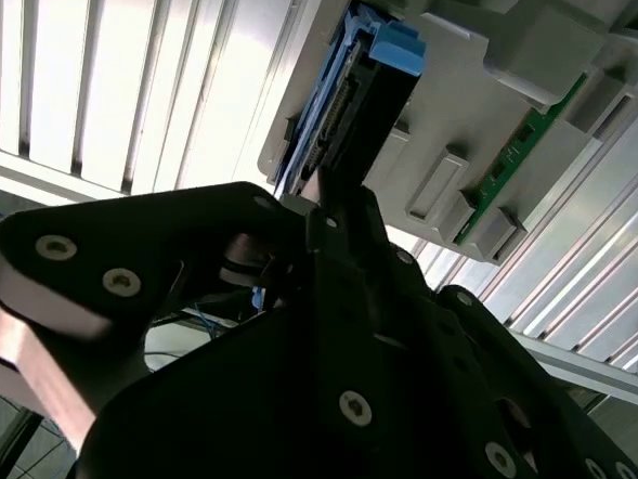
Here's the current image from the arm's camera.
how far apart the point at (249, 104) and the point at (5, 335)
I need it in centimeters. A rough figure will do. I get 25cm.
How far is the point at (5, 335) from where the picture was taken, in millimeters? I'd estimate 74mm.
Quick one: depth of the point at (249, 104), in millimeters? I'd estimate 297mm.
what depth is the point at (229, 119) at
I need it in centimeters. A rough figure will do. 30cm.
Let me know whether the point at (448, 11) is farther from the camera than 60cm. No.
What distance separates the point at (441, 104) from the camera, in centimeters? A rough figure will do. 29cm from the camera.
